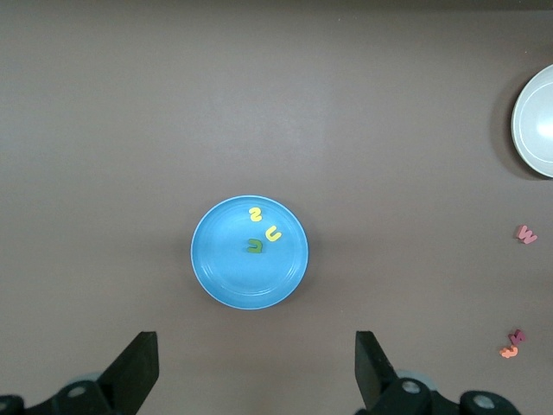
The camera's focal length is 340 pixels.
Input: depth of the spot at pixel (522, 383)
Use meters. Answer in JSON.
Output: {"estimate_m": 0.640}
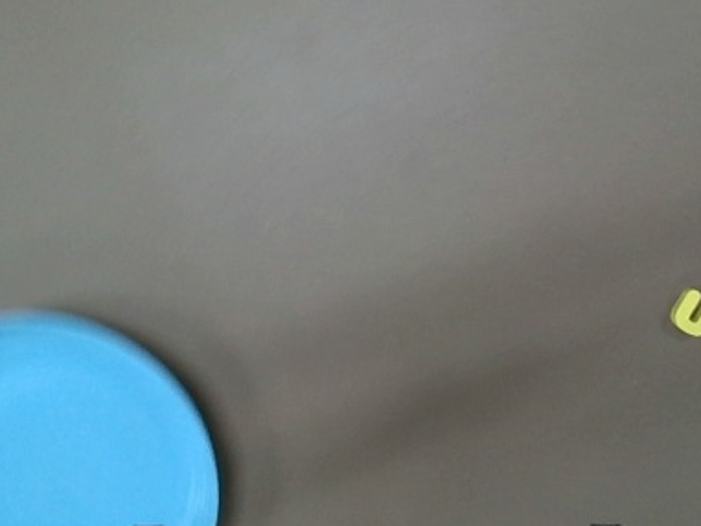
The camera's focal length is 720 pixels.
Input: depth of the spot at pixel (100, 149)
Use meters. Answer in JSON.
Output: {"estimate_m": 0.407}
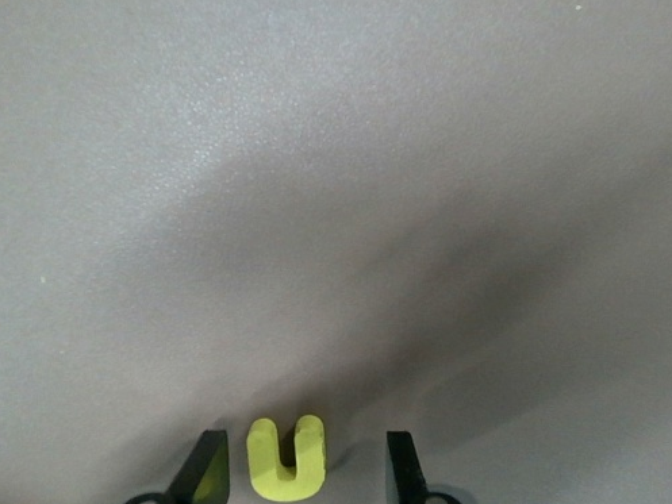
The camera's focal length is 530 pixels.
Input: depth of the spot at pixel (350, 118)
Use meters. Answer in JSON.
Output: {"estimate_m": 0.146}
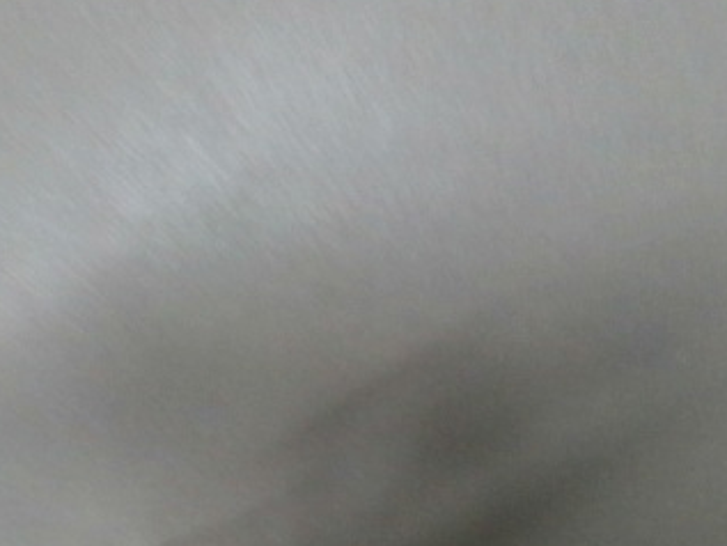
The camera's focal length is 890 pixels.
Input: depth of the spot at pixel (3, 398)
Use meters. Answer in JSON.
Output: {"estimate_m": 0.156}
